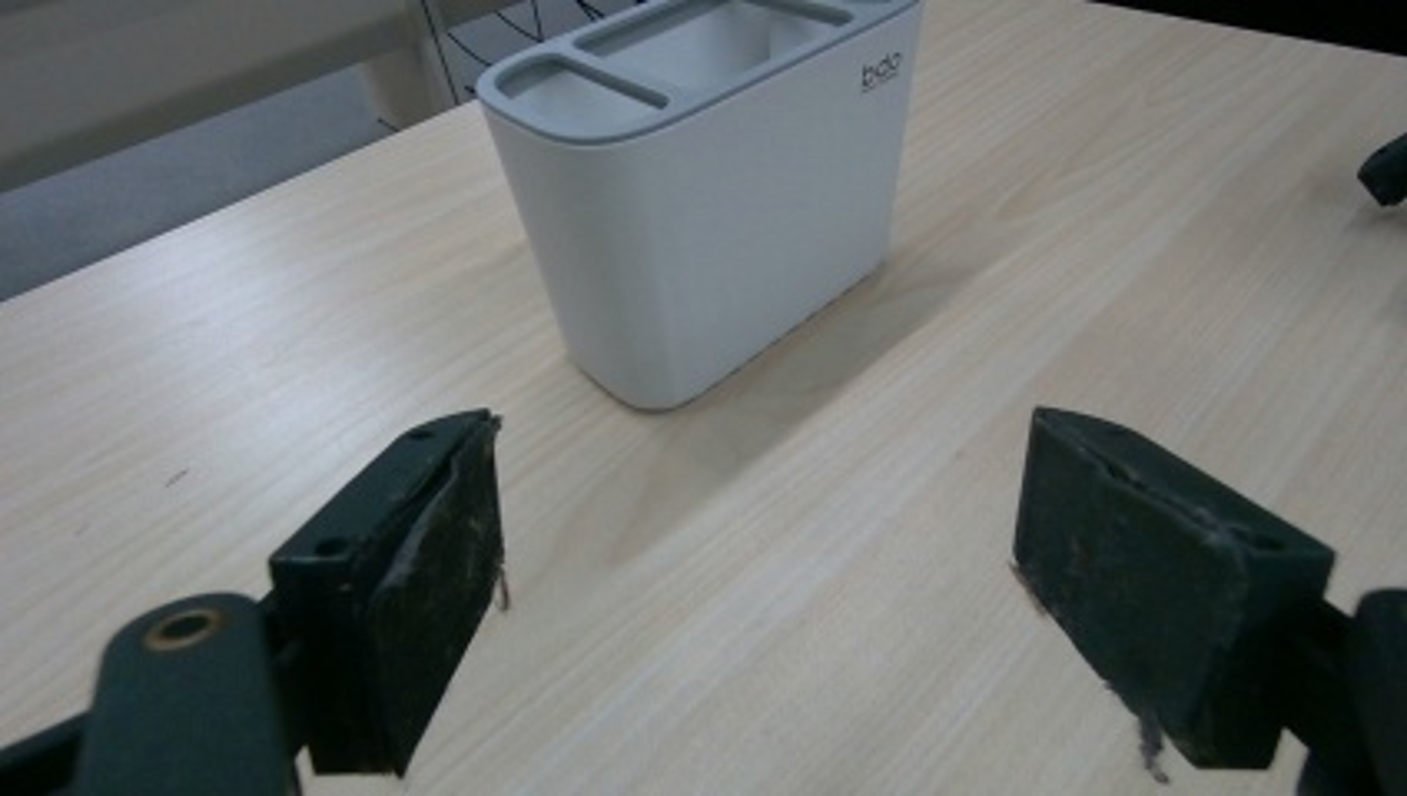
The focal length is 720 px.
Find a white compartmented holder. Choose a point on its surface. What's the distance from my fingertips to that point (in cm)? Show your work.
Where the fingertips would meet: pixel (765, 446), depth ≈ 11.4 cm
White compartmented holder: pixel (695, 124), depth ≈ 19.7 cm
Ahead = object depth − fingertip depth = 19.7 − 11.4 = 8.3 cm
Right of the fingertips ≈ -1.2 cm
Down from the fingertips ≈ -8.3 cm
Distance = √(ahead² + right² + down²) = √(8.3² + (-1.2)² + (-8.3)²) = 11.8 cm
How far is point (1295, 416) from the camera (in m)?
0.25
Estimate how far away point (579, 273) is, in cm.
23.4
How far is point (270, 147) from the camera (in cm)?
189.0
